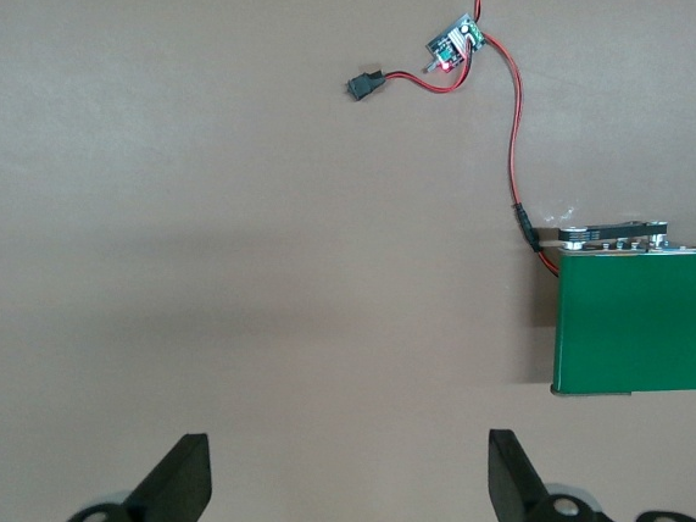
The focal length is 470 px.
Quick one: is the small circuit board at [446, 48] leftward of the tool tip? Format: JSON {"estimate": false}
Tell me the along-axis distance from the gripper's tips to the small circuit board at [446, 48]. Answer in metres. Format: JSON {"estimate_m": 0.339}
